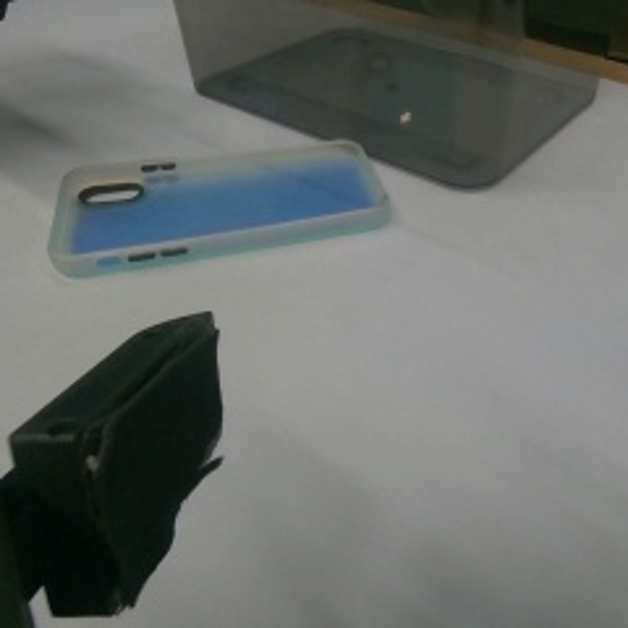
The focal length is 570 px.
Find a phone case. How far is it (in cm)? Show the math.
Location: (158, 213)
Edges: (54, 226), (377, 178)
Apparent span = √((377 - 54)² + (226 - 178)²) = 327 px
True span ≈ 15.4 cm
Depth = focal length × true span / apparent span = 570 × 15.4 / 327 = 26.8 cm
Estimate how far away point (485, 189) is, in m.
0.29
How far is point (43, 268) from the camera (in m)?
0.24
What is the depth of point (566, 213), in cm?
27.5
